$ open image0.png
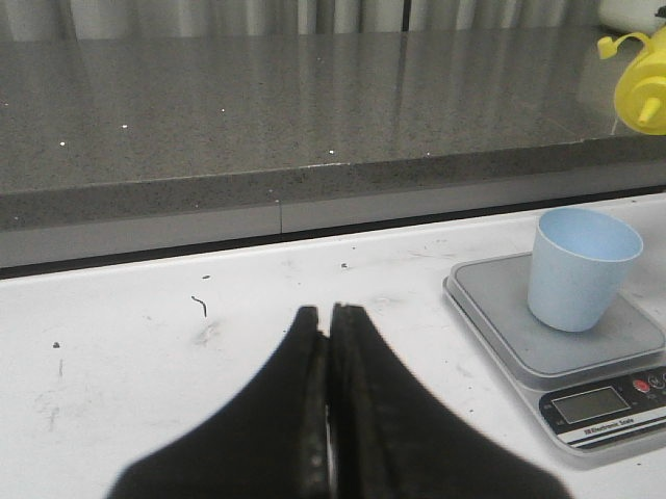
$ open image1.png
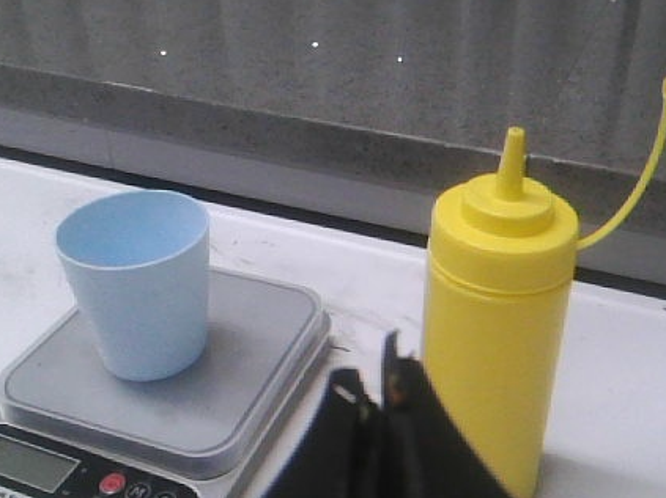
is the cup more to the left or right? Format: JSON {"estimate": "left"}
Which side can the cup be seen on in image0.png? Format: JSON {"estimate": "right"}
